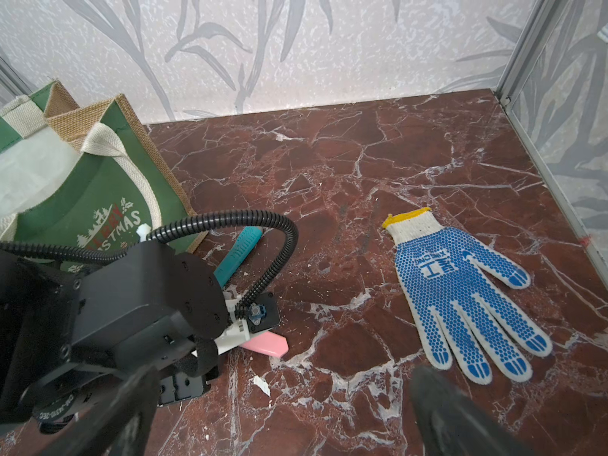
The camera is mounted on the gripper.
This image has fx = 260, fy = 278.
Question: How far away from the viewer does pixel (148, 43) sit? Use mm.
Answer: Around 562 millimetres.

Question: How far away from the viewer does pixel (338, 95) sit? Use mm.
Answer: Around 636 millimetres.

Question: How far away from the viewer does pixel (60, 375) sit? Use mm.
Answer: Around 122 millimetres.

Question: How far away from the viewer does pixel (583, 155) sit? Use mm.
Answer: Around 439 millimetres.

Question: How far away from the viewer does pixel (586, 203) sit? Use mm.
Answer: Around 429 millimetres.

